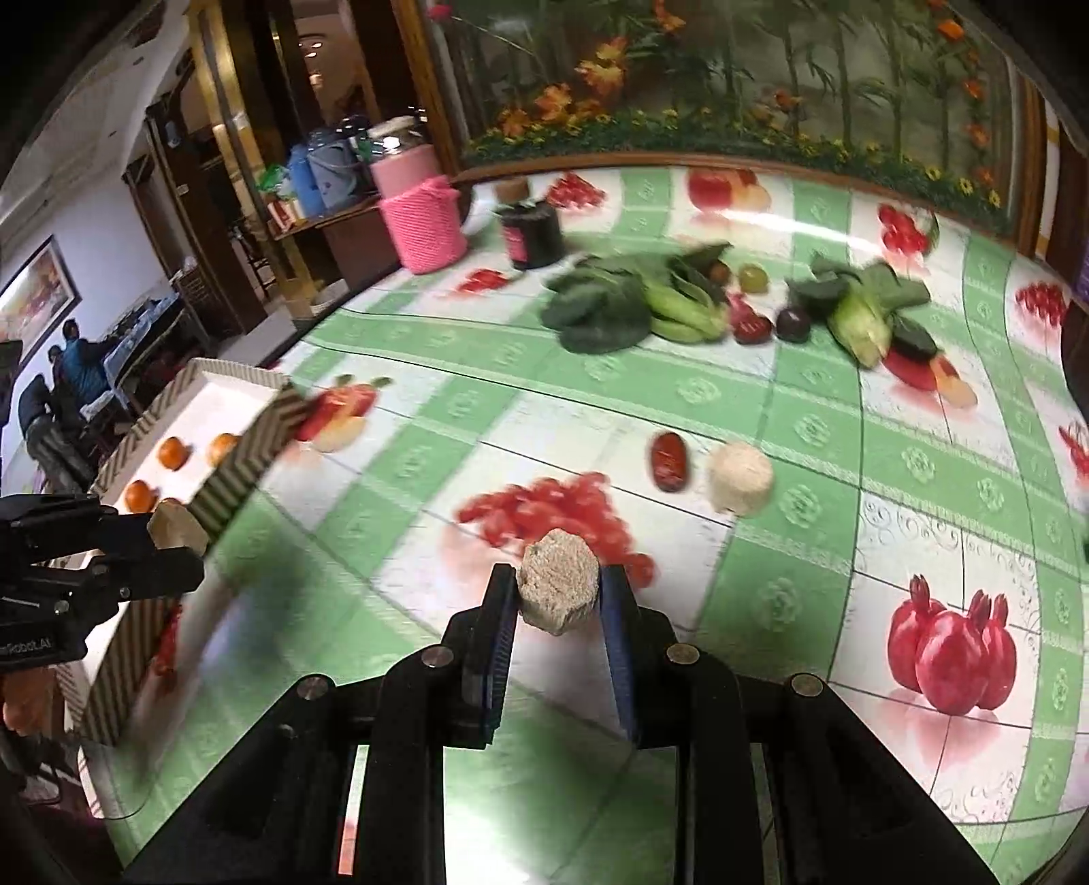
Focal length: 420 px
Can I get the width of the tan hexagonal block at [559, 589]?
Somewhere near 2.3 centimetres.
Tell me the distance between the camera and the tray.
I'd say 31.4 centimetres.
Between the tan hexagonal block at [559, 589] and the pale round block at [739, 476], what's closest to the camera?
Looks like the tan hexagonal block.
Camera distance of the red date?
17.7 centimetres, roughly.
